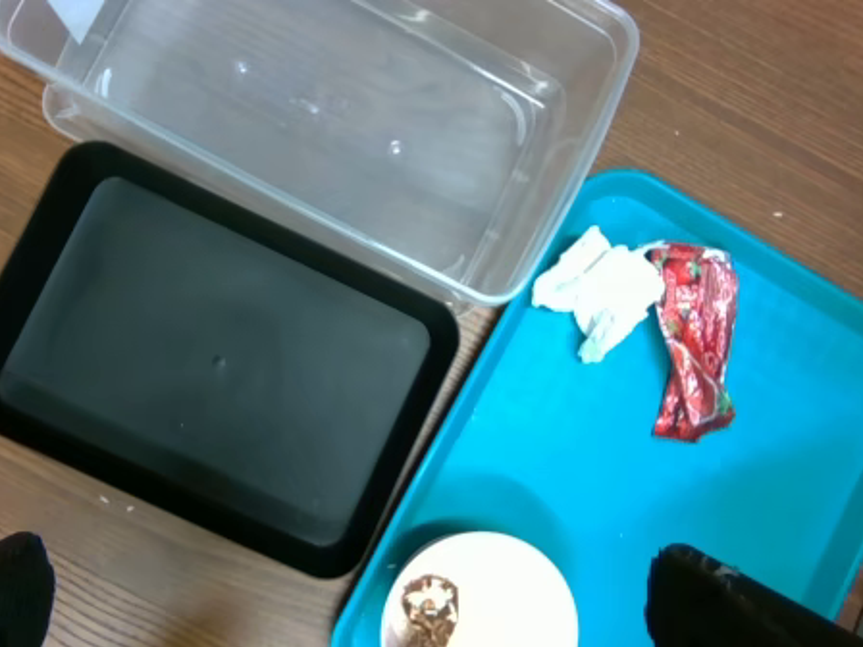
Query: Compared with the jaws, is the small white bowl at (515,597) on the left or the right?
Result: right
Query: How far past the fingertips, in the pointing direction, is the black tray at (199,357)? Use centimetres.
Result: 29.7 cm
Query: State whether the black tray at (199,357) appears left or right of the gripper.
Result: left
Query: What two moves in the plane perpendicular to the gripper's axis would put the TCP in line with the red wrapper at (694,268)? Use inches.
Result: right by 9.1 in, then down by 2.5 in
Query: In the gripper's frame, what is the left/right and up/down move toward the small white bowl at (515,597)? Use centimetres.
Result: right by 10.5 cm, then down by 24.7 cm
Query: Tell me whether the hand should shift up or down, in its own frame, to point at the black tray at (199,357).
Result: down
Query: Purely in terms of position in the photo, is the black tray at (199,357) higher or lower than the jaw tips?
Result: higher
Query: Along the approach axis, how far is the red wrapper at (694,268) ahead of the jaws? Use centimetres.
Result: 33.2 cm
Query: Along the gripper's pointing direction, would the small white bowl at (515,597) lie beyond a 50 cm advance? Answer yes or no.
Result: no
